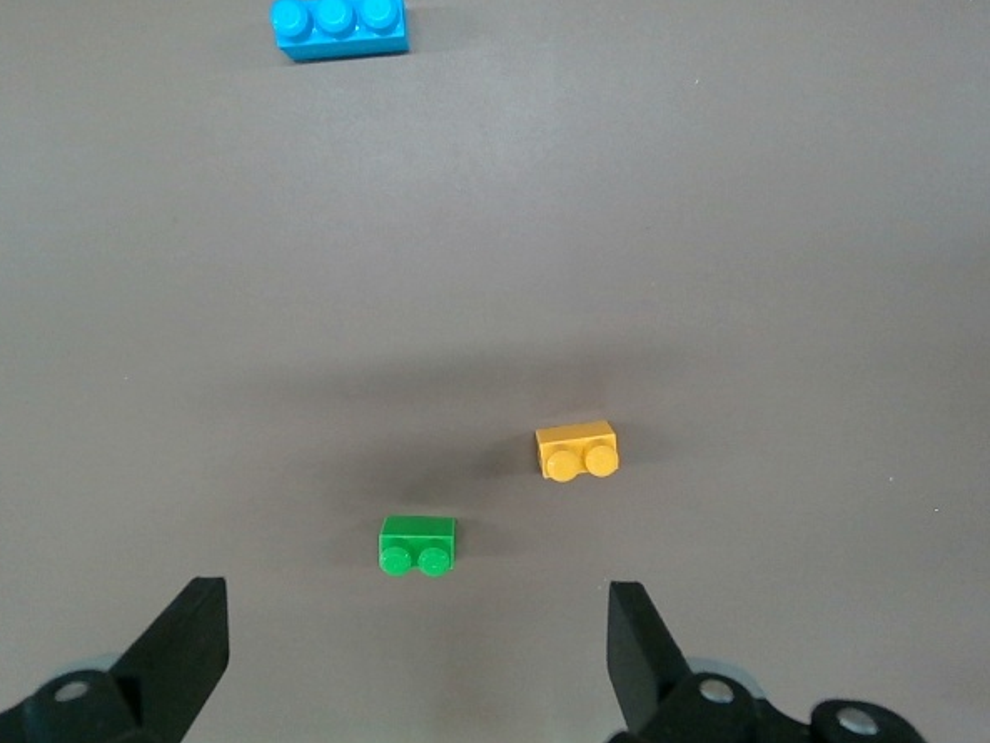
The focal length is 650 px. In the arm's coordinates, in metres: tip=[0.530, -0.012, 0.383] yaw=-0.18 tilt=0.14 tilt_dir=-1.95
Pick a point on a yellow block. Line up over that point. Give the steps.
Yellow block: pixel (573, 451)
Where the gripper would land: (460, 323)
Offset right in the picture ≈ 0.090 m
Offset up in the picture ≈ -0.098 m
Picture right, in the arm's axes = (cos(yaw), sin(yaw)) = (cos(-0.18), sin(-0.18)) = (0.984, -0.179)
Picture up, in the arm's axes = (-sin(yaw), cos(yaw)) = (0.179, 0.984)
Move = offset right × picture right + offset up × picture up = 0.090 × (0.984, -0.179) + (-0.098) × (0.179, 0.984) = (0.071, -0.113) m
Target = tip + move = (0.530, -0.012) + (0.071, -0.113) = (0.601, -0.125) m
Distance to move = √(0.071² + (-0.113)²) = 0.133 m
Already lined up (within 0.02 m)? 0.133 ≥ 0.02, so no
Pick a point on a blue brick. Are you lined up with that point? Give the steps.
Blue brick: pixel (334, 25)
Where the gripper would land: (460, 323)
Offset right in the picture ≈ -0.084 m
Offset up in the picture ≈ 0.223 m
Picture right, in the arm's axes = (cos(yaw), sin(yaw)) = (cos(-0.18), sin(-0.18)) = (0.984, -0.179)
Picture up, in the arm's axes = (-sin(yaw), cos(yaw)) = (0.179, 0.984)
Move = offset right × picture right + offset up × picture up = -0.084 × (0.984, -0.179) + 0.223 × (0.179, 0.984) = (-0.043, 0.234) m
Target = tip + move = (0.530, -0.012) + (-0.043, 0.234) = (0.487, 0.222) m
Distance to move = √((-0.043)² + 0.234²) = 0.238 m
Lined up (within 0.02 m)? 0.238 ≥ 0.02, so no
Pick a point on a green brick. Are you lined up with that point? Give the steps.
Green brick: pixel (419, 543)
Where the gripper would land: (460, 323)
Offset right in the picture ≈ -0.036 m
Offset up in the picture ≈ -0.180 m
Picture right, in the arm's axes = (cos(yaw), sin(yaw)) = (cos(-0.18), sin(-0.18)) = (0.984, -0.179)
Picture up, in the arm's axes = (-sin(yaw), cos(yaw)) = (0.179, 0.984)
Move = offset right × picture right + offset up × picture up = -0.036 × (0.984, -0.179) + (-0.180) × (0.179, 0.984) = (-0.068, -0.171) m
Target = tip + move = (0.530, -0.012) + (-0.068, -0.171) = (0.462, -0.183) m
Distance to move = √((-0.068)² + (-0.171)²) = 0.184 m
Lined up (within 0.02 m)? 0.184 ≥ 0.02, so no
